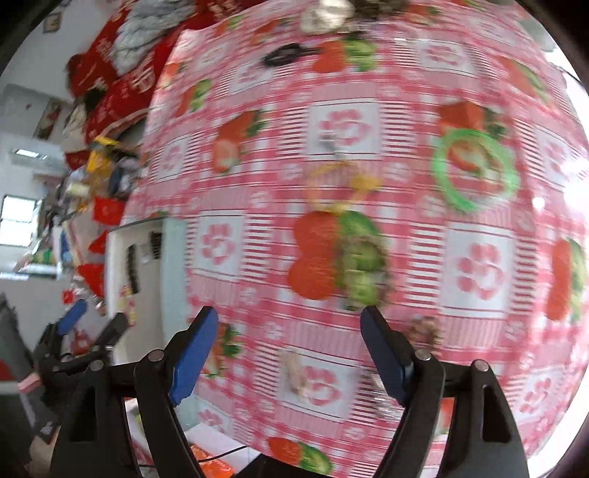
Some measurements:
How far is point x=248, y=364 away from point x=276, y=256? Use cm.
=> 11.8 cm
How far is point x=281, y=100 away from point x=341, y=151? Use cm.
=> 10.3 cm
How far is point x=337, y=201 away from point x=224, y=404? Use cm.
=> 26.3 cm
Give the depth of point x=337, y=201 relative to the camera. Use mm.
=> 185 mm
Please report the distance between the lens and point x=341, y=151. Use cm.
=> 18.6 cm
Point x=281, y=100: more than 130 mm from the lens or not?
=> yes
